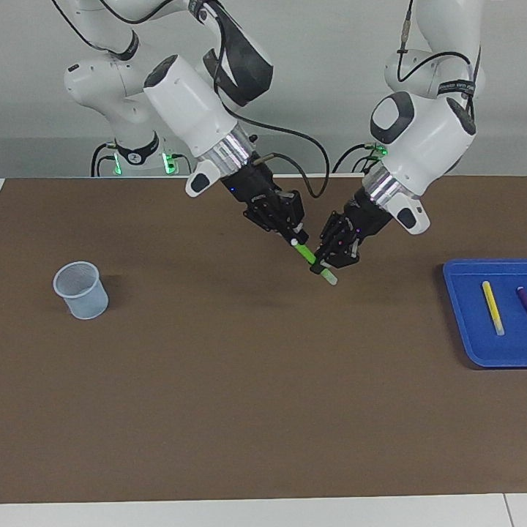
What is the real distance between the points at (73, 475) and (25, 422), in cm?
14.4
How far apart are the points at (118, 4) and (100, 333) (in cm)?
62.7
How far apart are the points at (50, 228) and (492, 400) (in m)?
1.08
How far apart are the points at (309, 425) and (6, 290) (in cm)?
73.8
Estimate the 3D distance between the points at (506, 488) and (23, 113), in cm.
197.4
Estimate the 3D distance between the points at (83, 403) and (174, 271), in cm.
33.9
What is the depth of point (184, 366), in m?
0.92
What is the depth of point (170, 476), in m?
0.80
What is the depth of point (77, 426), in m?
0.85
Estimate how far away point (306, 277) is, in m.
1.05
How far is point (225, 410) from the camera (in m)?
0.87
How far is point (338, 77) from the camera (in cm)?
170.4
